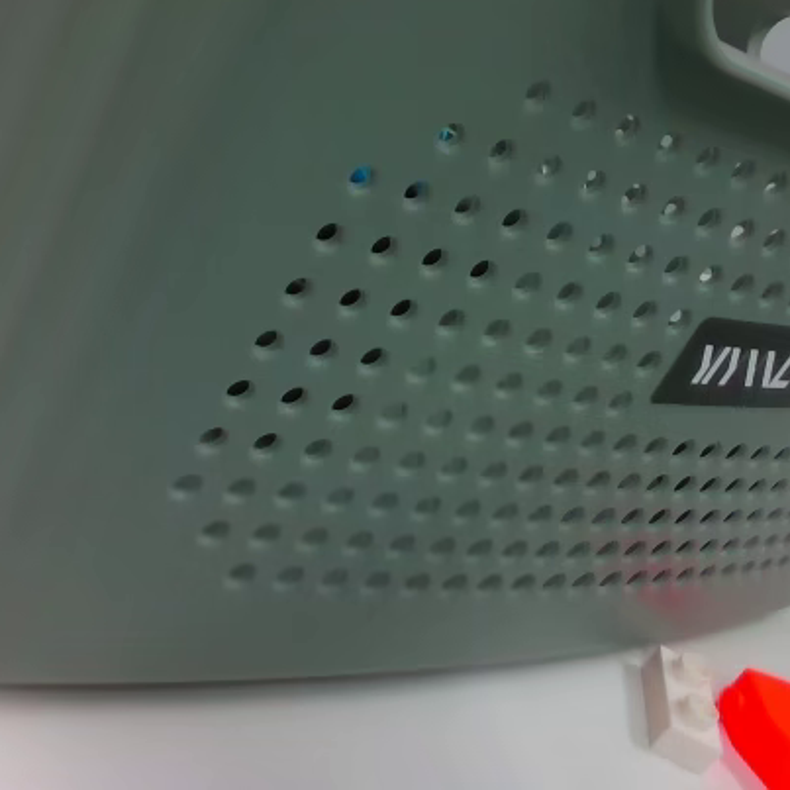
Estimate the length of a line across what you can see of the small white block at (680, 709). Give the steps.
Physical size ≈ 1.8 cm
Endpoints: (646, 713), (715, 707)
Apparent size = √((715 - 646)² + (713 - 707)²) = 69 px
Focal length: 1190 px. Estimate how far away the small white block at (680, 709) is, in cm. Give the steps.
Distance = focal length · physical size / apparent size = 1190 · 1.8 / 69 = 31.0 cm
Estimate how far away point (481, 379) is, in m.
0.209
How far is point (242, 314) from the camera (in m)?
0.176
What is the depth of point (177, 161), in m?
0.156
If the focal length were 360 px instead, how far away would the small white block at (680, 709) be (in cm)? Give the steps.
Distance = focal length · physical size / apparent size = 360 · 1.8 / 69 = 9.4 cm
